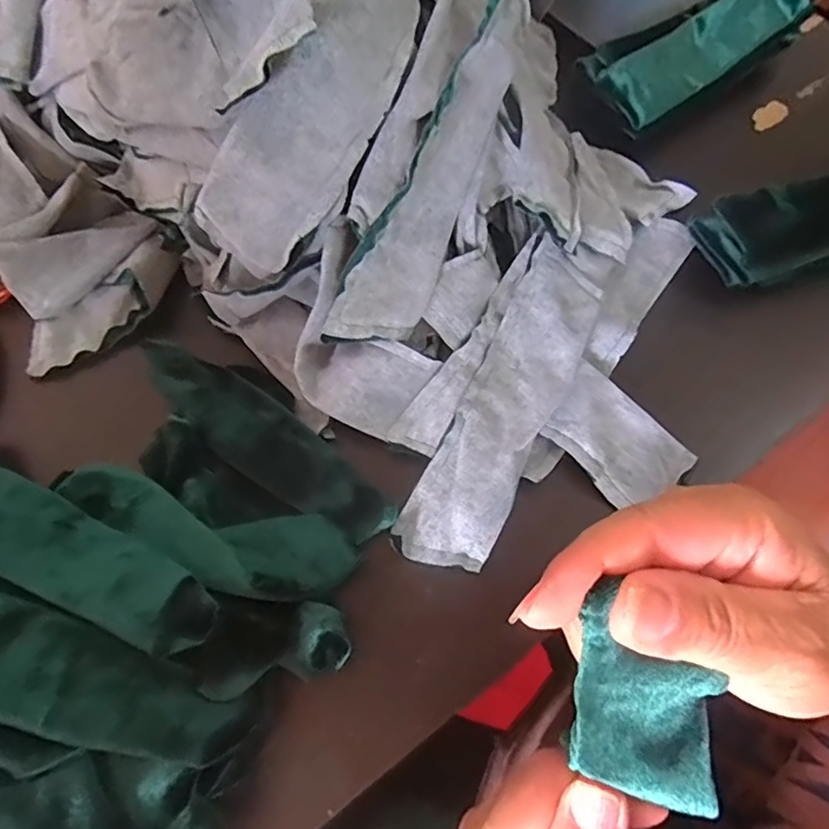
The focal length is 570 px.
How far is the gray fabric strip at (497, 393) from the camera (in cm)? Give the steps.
Edges: (582, 271), (432, 565)
Real span ≈ 17.9 cm
Span in the image = √((582 - 432)² + (565 - 271)²) = 330 px
Distance = focal length · real span / span in the image = 570 · 17.9 / 330 = 30.9 cm
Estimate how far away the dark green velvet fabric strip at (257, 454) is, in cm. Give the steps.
Edges: (146, 346), (380, 533)
Real span ≈ 16.1 cm
Span in the image = √((380 - 146)² + (533 - 346)²) = 300 px
Distance = focal length · real span / span in the image = 570 · 16.1 / 300 = 30.6 cm
